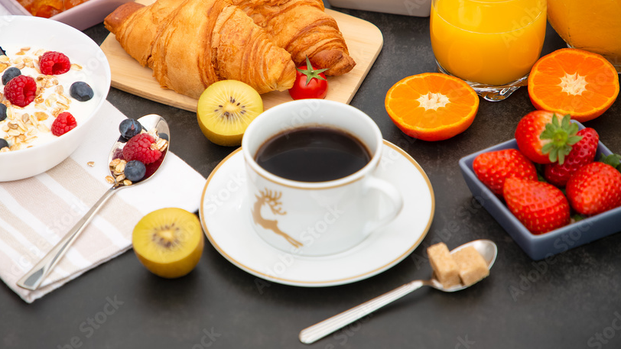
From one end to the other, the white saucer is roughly 14.5 centimeters.
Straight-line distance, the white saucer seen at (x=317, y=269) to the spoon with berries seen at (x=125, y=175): 15.9 centimeters.
